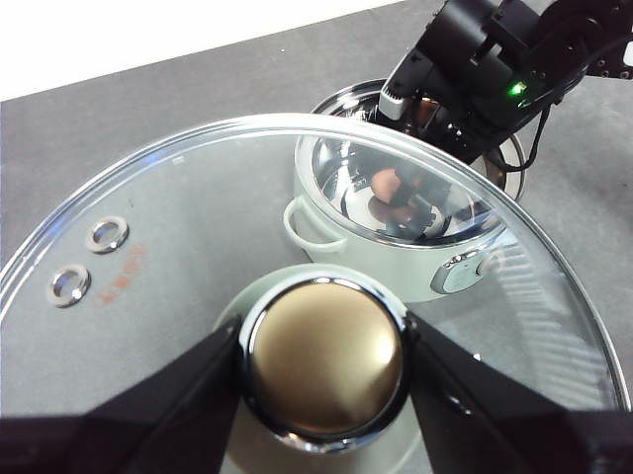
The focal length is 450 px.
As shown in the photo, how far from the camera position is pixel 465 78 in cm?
34.1

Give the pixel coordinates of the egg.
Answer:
(385, 183)

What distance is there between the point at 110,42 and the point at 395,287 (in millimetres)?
596

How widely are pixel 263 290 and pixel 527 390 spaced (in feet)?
0.22

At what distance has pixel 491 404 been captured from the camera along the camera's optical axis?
0.08 meters

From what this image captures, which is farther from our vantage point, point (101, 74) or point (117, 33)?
point (101, 74)

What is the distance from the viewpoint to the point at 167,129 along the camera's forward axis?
677 mm

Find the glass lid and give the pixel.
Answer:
(179, 247)

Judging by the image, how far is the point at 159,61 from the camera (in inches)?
30.28

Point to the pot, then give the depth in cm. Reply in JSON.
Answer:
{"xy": [396, 263], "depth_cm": 43.1}

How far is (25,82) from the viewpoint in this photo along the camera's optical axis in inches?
27.63

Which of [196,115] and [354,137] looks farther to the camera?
[196,115]

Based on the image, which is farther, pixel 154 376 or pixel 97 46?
pixel 97 46

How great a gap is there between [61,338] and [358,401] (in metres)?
0.49

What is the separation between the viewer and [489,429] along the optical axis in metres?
0.07

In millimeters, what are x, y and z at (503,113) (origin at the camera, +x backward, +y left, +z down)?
(-344, -137, -95)

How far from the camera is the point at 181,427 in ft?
0.27

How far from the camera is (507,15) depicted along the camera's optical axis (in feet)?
1.02

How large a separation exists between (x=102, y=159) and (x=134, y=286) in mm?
242

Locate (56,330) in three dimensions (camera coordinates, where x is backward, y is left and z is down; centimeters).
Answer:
(-48.9, 28.9, 10.1)
